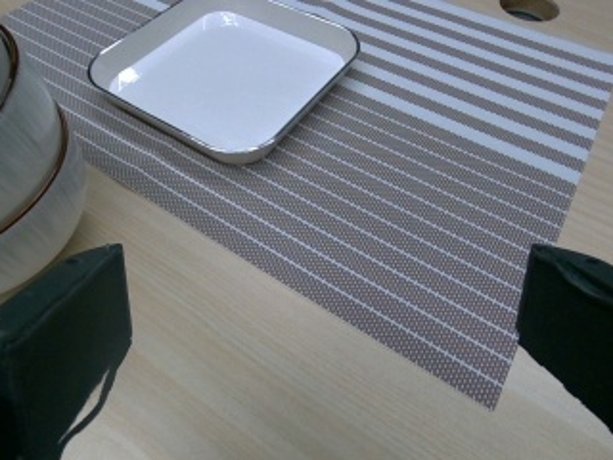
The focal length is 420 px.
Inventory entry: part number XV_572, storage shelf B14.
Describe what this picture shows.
An empty white tray with a dark rim sits on a striped grey placemat on a light wooden table, with pale brown-rimmed bowls at the left and two dark gripper fingers at the lower edges.

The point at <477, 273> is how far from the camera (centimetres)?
22.1 centimetres

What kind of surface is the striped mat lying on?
The mat is lying on a light wood-grain tabletop.

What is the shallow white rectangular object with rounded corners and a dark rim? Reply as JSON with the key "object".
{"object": "tray"}

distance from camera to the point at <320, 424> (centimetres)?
17.8 centimetres

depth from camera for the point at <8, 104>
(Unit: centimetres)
14.0 centimetres

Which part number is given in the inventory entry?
The part number is XV_572.

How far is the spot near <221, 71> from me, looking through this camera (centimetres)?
30.3 centimetres

